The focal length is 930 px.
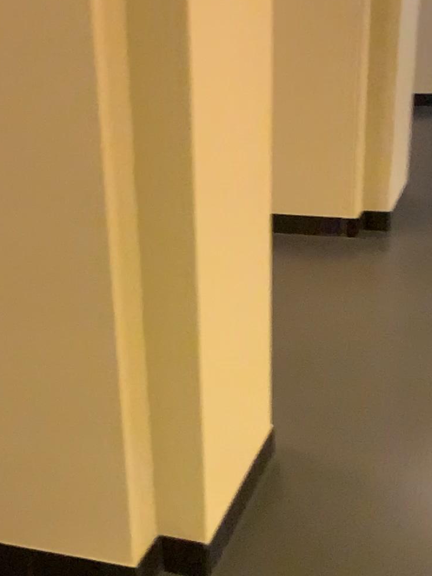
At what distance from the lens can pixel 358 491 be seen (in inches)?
95.5

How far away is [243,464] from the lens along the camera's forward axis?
225 cm

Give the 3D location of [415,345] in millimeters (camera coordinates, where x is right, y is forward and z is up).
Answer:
(688, 3266, -201)

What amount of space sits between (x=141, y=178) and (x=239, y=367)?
60 cm

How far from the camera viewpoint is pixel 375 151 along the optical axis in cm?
434

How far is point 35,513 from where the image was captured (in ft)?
6.72

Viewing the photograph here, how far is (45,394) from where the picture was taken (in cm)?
192

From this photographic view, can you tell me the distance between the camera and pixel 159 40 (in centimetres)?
169

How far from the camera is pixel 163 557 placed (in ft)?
6.90

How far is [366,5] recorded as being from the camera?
413 centimetres

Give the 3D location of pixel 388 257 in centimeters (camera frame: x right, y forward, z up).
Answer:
(75, 415, 13)

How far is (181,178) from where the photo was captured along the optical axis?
1.77m

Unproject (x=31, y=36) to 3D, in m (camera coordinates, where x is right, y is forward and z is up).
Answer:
(-0.33, 1.65, 0.44)

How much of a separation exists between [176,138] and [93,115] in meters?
0.17
